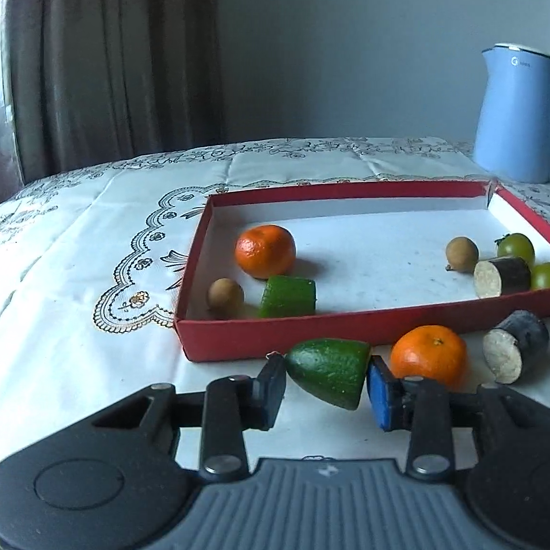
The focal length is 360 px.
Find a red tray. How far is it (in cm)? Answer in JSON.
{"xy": [290, 329], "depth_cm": 18.8}
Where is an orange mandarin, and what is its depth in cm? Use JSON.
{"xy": [428, 355], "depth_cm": 16.3}
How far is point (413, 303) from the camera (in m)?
0.25
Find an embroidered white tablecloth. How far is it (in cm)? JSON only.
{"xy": [76, 270], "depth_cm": 27.7}
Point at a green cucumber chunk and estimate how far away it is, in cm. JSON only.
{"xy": [289, 297], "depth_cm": 20.6}
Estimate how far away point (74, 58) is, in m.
0.54
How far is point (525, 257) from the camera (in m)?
0.26
